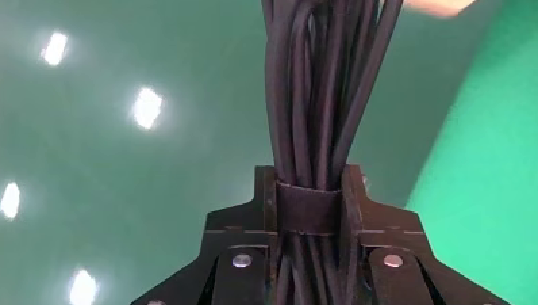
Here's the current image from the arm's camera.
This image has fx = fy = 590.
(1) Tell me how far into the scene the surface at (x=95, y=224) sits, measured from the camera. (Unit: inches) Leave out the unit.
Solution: 27.3
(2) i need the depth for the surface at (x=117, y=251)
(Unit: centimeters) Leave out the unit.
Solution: 66.1
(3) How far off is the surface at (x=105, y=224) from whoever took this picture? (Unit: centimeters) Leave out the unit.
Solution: 67.8
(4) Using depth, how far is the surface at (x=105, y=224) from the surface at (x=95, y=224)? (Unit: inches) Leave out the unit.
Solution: 0.8
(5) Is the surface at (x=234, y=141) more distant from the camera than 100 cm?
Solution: no
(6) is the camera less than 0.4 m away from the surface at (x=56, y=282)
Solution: no
